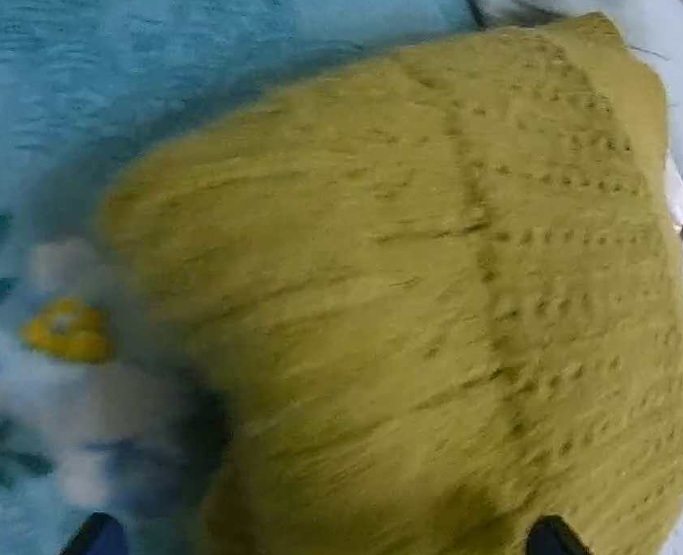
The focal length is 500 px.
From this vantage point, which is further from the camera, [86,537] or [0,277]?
[0,277]

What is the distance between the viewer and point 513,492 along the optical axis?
0.10 metres

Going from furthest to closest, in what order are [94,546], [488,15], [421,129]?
[488,15]
[421,129]
[94,546]

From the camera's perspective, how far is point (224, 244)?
0.08 meters

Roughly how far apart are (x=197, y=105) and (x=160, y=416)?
0.335 feet

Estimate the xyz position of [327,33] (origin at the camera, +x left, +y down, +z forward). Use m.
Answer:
(0.005, -0.101, 0.185)

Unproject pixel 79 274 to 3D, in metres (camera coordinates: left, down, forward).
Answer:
(0.075, -0.004, 0.129)

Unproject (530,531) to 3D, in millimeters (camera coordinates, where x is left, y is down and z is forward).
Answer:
(-41, 52, 89)

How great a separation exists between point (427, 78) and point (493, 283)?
0.177 ft

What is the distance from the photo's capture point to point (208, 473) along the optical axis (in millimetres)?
154

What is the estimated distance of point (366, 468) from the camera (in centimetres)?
8.3

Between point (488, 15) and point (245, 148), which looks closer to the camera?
point (245, 148)

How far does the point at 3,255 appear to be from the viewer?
4.54 inches

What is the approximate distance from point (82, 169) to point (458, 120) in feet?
0.34

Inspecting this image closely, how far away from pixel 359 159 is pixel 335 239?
19 millimetres

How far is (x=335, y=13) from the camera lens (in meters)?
0.19

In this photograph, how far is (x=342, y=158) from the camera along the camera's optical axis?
94 millimetres

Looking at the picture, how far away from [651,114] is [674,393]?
110 millimetres

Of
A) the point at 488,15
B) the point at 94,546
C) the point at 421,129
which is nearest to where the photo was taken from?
the point at 94,546

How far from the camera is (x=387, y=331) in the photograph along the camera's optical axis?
0.09m

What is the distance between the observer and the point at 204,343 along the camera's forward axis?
0.09 m

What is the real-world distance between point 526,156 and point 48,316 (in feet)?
0.45

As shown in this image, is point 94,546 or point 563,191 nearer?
point 94,546
